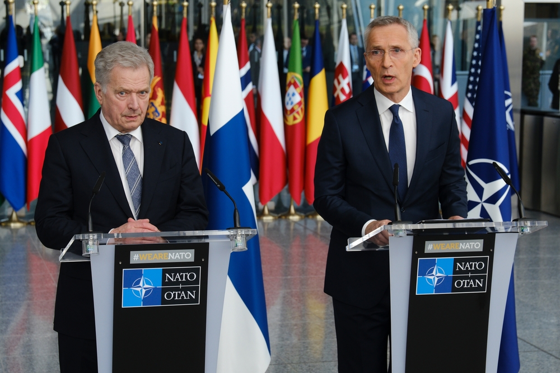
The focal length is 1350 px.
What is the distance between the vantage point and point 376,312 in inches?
172

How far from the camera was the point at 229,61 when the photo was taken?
21.5 ft

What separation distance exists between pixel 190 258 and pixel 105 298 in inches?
9.6

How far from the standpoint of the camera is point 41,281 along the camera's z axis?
1022cm

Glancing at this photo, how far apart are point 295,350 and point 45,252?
17.0ft

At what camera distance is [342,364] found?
179 inches

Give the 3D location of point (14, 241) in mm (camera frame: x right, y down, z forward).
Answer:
(-2566, 530, 13078)

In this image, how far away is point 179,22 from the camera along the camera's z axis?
52.0 ft

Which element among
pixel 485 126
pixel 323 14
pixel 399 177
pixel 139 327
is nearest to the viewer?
pixel 139 327

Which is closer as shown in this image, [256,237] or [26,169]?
[256,237]

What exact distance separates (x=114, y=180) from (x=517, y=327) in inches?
185

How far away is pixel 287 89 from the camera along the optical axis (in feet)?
49.6

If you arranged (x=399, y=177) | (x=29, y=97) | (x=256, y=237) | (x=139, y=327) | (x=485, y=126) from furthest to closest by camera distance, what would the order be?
(x=29, y=97), (x=485, y=126), (x=256, y=237), (x=399, y=177), (x=139, y=327)

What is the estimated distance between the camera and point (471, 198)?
809 cm

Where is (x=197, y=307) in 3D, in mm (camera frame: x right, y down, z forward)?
(-213, 314, 3512)

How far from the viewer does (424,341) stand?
3.62 metres

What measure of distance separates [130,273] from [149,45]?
11.0m

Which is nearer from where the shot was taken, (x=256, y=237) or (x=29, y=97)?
(x=256, y=237)

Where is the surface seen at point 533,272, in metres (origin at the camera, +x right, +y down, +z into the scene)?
(2.04, 0.69, 10.91)

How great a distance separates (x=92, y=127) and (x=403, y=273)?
1200mm

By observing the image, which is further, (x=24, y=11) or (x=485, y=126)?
(x=24, y=11)

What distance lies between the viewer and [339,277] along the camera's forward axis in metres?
4.50

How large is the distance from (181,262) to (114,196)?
0.68 metres
